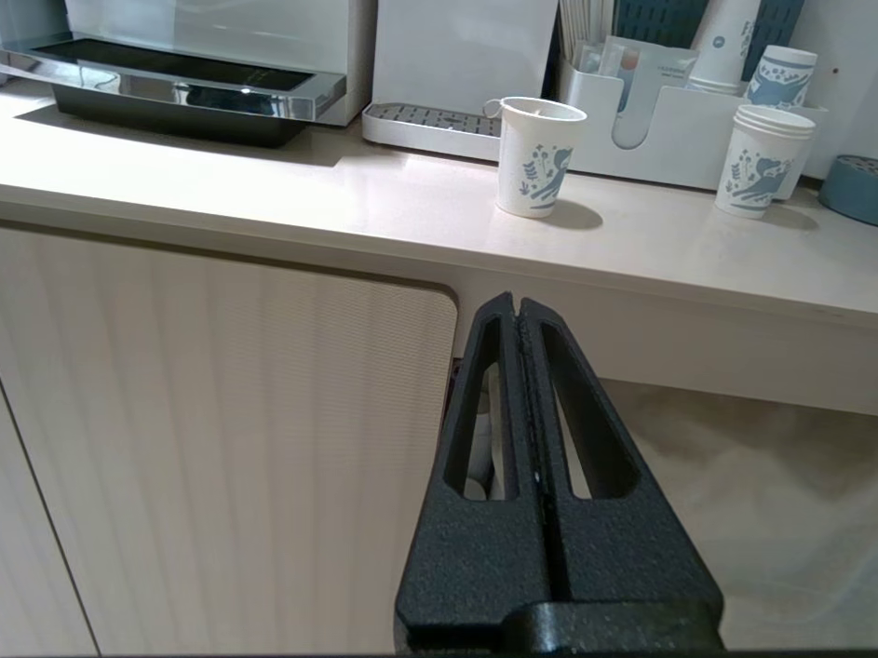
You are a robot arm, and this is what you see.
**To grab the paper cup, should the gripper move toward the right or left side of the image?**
Right.

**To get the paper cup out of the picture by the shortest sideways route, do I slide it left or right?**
Right.

